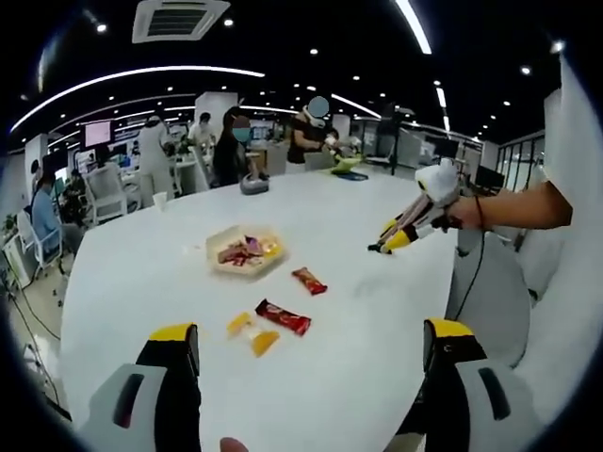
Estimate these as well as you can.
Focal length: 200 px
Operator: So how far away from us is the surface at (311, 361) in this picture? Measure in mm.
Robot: 253 mm.
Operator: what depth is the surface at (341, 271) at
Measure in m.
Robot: 0.459 m.
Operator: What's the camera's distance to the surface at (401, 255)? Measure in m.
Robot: 0.529 m.
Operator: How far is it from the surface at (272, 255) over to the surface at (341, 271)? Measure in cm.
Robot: 16.7 cm.
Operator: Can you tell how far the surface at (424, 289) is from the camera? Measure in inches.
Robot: 15.6 in.
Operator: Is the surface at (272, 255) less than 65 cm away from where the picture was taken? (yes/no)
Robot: Yes.
